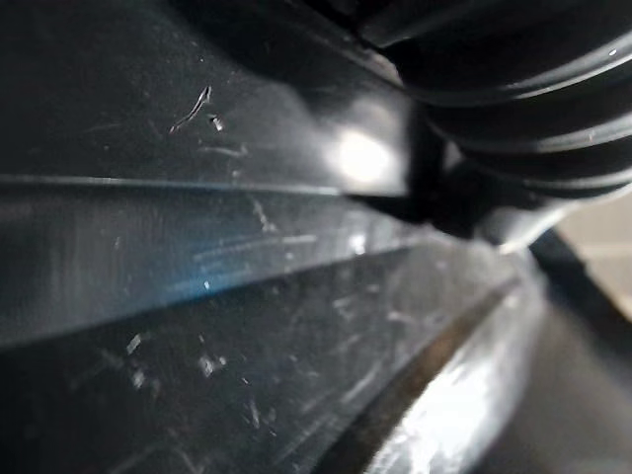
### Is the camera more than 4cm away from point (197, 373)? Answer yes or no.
yes

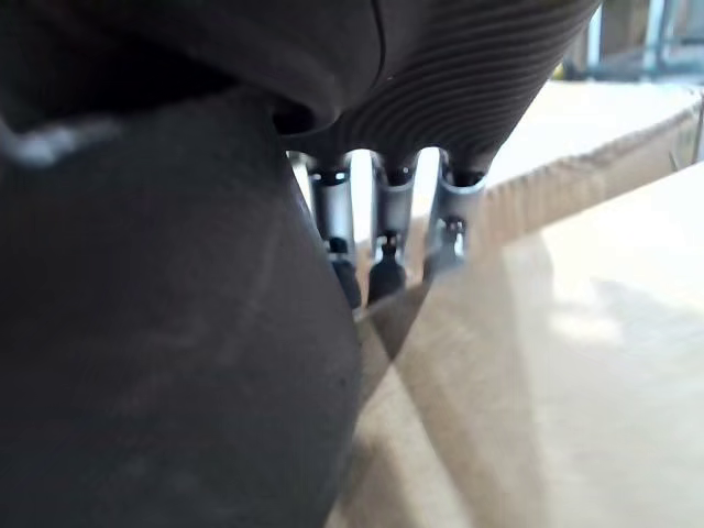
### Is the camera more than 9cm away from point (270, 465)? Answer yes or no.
no

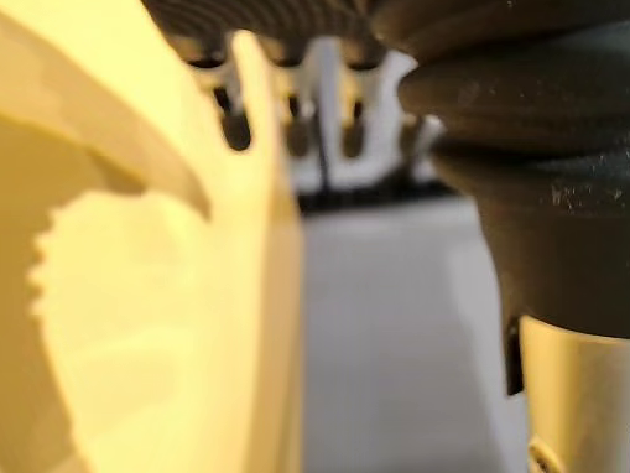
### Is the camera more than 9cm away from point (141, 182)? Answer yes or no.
yes

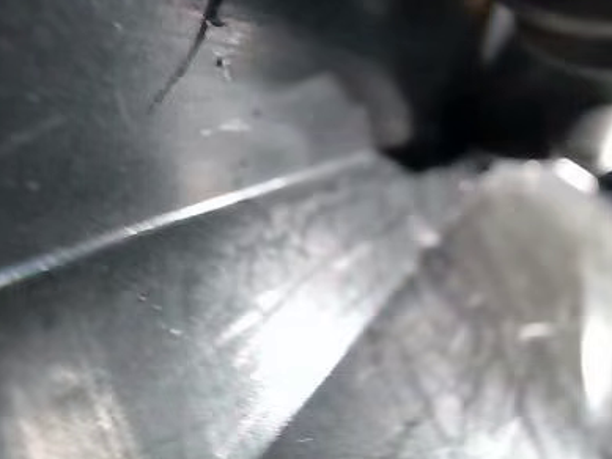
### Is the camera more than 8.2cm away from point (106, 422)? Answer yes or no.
no

